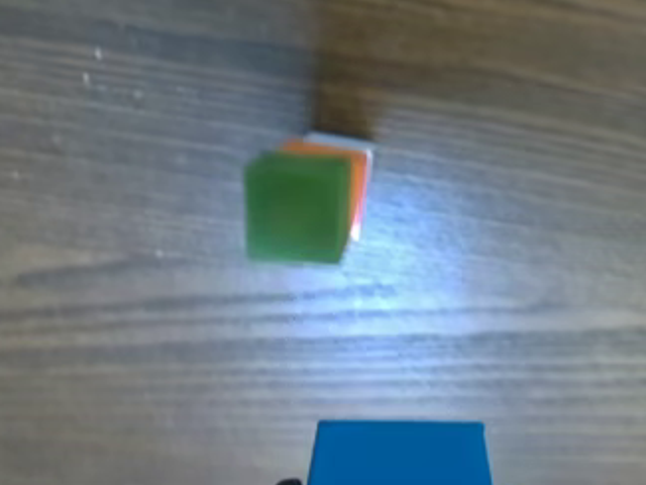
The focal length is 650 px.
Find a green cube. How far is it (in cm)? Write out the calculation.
Position in the image: (294, 185)
Edges: (298, 155), (298, 262)
Apparent size = 262 - 155 = 107 px
Actual size ~ 2.8 cm
Distance from the camera = focal length * actual size / apparent size = 650 * 2.8 / 107 = 17.0 cm
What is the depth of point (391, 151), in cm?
26.2
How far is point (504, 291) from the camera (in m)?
0.28
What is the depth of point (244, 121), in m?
0.26
